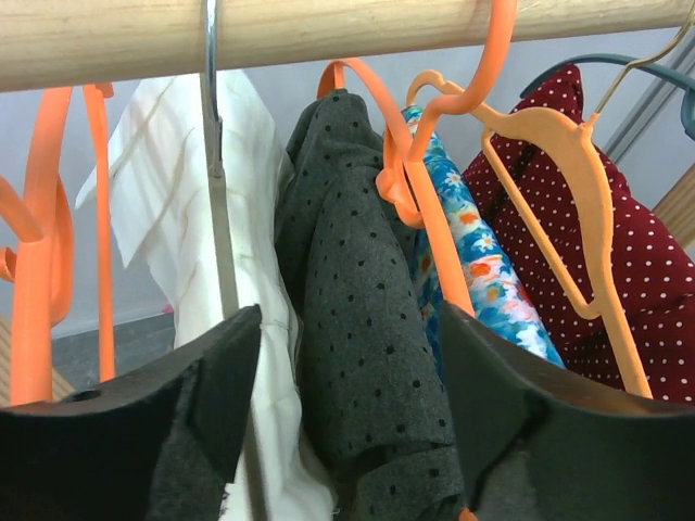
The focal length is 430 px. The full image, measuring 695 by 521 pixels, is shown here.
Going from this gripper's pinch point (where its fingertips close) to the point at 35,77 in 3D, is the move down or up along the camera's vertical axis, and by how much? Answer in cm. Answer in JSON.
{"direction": "up", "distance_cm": 5.7}

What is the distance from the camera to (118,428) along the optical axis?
0.060m

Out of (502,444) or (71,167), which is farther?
(71,167)

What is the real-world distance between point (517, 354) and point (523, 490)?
0.030 m

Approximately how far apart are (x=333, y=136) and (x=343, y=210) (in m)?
0.055

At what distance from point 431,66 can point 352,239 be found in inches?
12.92

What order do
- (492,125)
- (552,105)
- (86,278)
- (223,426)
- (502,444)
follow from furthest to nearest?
1. (86,278)
2. (552,105)
3. (492,125)
4. (223,426)
5. (502,444)

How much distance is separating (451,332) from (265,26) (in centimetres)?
9.6

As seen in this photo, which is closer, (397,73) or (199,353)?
(199,353)

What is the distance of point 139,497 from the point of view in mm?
69

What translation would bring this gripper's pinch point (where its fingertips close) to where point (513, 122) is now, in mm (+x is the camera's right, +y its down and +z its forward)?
(99, -105, 110)

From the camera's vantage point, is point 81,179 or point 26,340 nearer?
point 26,340

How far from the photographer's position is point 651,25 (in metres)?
0.158

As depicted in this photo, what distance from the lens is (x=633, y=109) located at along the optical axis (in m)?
0.699

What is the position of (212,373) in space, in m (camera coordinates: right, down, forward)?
(-0.033, 0.026, 0.099)

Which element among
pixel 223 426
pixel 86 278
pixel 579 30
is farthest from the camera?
pixel 86 278

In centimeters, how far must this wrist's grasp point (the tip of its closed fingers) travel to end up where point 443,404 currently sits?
9.0

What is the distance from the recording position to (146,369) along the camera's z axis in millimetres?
91

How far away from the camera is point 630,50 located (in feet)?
1.964

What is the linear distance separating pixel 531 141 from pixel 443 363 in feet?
0.541

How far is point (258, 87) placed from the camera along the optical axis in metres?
0.462

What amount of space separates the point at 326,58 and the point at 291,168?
199mm

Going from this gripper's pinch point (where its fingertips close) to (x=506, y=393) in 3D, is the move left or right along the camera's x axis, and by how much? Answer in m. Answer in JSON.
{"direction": "right", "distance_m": 0.032}

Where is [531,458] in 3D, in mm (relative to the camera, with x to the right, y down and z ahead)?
(30, 33, 72)

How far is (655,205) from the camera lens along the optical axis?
0.413 metres

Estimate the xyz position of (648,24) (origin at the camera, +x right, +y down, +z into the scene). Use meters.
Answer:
(0.110, -0.089, 0.157)

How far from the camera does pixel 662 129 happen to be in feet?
2.264
